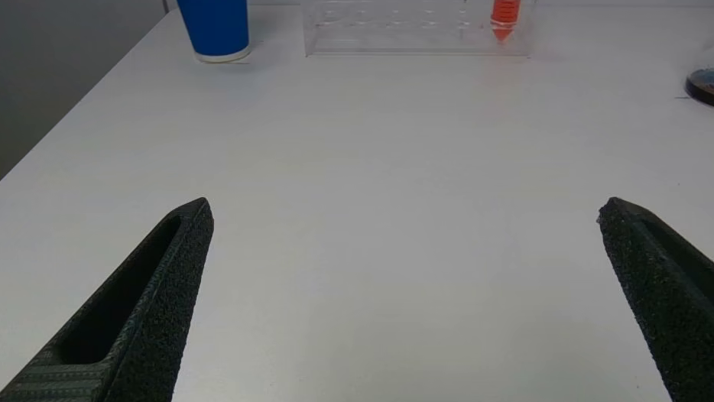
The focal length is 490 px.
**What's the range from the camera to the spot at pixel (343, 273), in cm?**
28.3

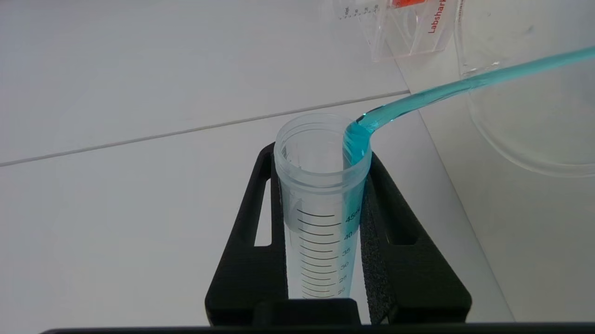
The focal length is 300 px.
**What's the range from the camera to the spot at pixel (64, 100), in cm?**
45.3

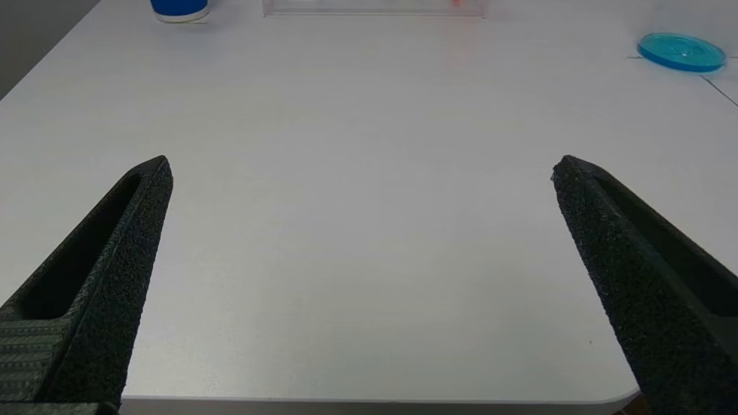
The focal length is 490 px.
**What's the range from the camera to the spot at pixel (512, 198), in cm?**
31.5

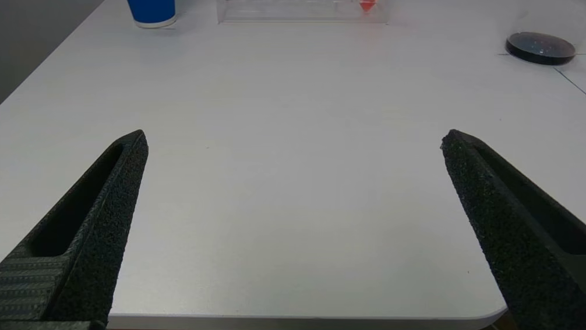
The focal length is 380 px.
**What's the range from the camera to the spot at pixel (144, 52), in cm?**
44.5

